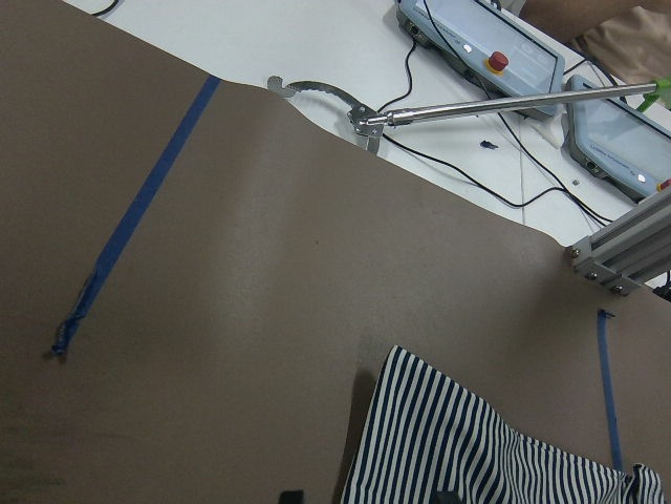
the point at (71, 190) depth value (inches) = 11.9
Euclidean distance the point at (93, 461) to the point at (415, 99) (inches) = 23.9
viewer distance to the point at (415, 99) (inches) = 27.4
